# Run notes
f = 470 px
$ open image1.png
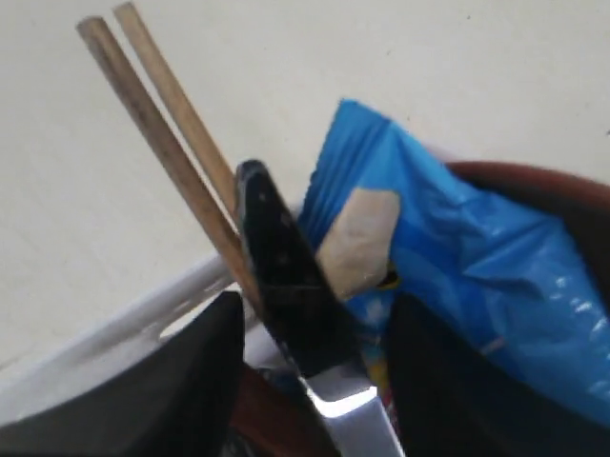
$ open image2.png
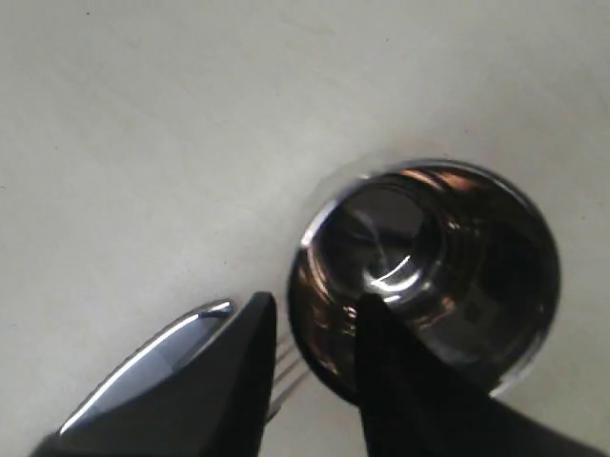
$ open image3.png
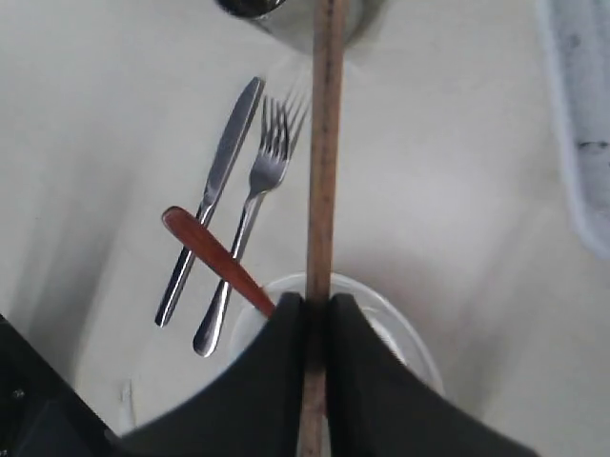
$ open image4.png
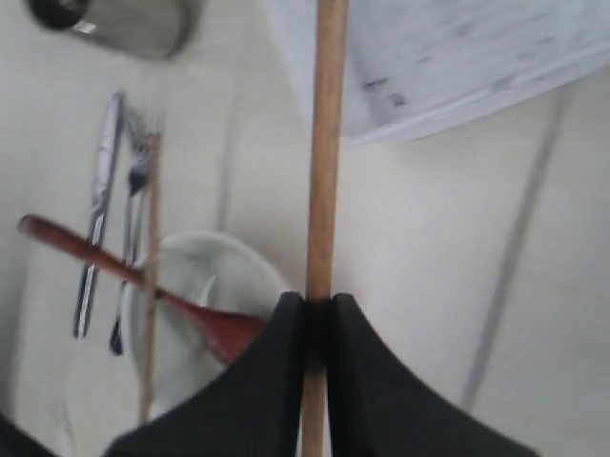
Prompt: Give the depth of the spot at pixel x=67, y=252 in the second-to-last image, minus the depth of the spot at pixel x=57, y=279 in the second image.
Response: 24.1 centimeters.

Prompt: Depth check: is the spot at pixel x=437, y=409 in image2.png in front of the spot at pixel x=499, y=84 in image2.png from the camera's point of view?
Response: Yes.

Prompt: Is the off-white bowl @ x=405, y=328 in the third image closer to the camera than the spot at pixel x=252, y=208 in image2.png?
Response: No.

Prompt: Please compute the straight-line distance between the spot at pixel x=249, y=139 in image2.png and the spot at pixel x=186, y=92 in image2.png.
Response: 3.3 centimeters.

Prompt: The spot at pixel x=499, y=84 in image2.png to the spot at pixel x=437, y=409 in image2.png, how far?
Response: 16.9 centimeters.

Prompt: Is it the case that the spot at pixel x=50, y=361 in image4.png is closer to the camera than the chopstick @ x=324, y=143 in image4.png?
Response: No.

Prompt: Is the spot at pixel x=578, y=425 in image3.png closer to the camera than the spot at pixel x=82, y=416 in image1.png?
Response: No.

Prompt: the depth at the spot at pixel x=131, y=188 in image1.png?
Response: 20.9 centimeters.

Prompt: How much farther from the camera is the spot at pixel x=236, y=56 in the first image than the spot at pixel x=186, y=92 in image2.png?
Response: 3.1 centimeters.

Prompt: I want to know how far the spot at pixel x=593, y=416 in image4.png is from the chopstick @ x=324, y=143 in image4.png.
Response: 23.0 centimeters.

